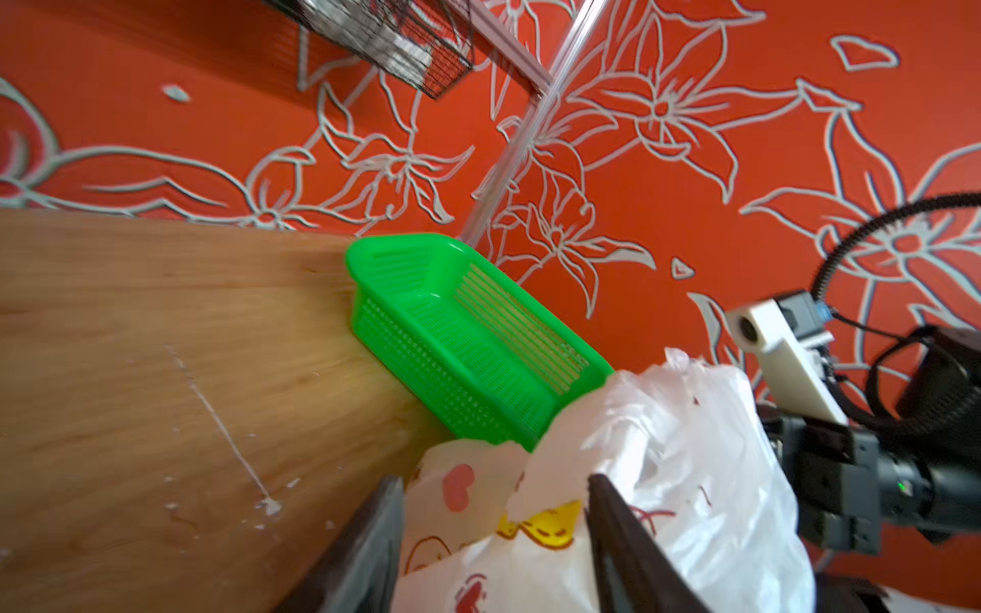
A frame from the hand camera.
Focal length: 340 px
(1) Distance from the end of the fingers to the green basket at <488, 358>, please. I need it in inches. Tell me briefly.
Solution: Something like 17.7 in.
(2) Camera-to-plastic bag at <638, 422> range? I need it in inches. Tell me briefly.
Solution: That's 6.3 in.
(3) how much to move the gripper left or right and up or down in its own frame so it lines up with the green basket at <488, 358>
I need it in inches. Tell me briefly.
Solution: Shift 0.5 in to the left and 9.4 in down.
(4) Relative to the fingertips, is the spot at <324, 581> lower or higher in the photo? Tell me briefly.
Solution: In the photo, the spot at <324, 581> appears lower than the fingertips.
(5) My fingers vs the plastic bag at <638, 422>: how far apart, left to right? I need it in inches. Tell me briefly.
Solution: It comes to 2.6 in to the right.
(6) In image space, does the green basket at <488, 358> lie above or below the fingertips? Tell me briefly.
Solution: In the shot, the green basket at <488, 358> is above the fingertips.
